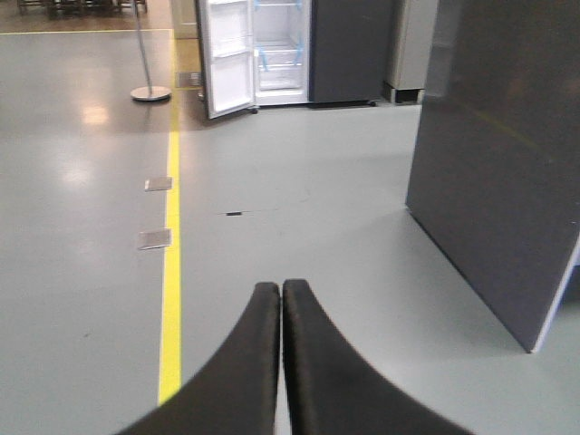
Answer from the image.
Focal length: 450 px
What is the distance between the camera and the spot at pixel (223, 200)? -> approximately 1.92 m
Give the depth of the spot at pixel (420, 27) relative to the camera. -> approximately 2.79 m
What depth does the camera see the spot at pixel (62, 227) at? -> approximately 1.75 m
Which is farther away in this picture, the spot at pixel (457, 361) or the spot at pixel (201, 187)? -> the spot at pixel (201, 187)
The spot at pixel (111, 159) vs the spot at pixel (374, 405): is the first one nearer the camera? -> no
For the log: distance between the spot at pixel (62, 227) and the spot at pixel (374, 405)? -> approximately 1.89 m
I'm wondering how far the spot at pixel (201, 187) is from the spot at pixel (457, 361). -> approximately 1.26 m
